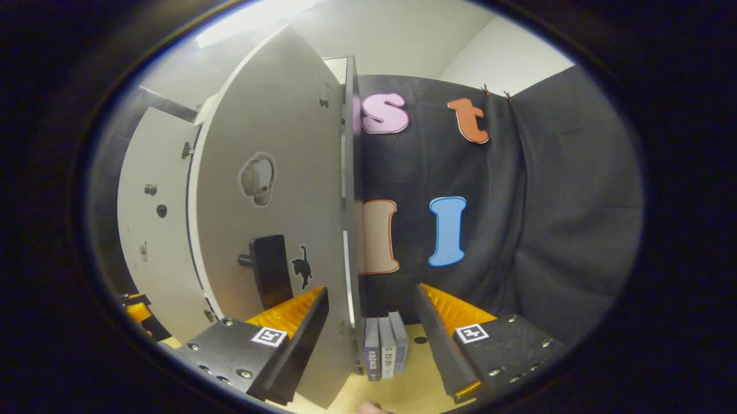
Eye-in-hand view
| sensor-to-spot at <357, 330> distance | 334 mm |
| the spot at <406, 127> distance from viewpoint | 681 mm |
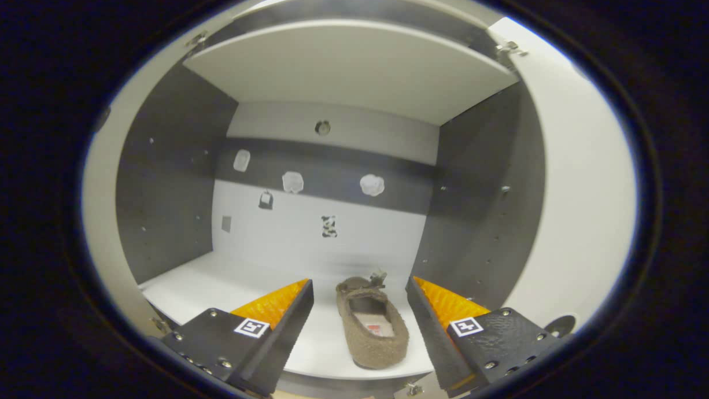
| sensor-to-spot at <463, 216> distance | 246 mm |
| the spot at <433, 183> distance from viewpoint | 385 mm |
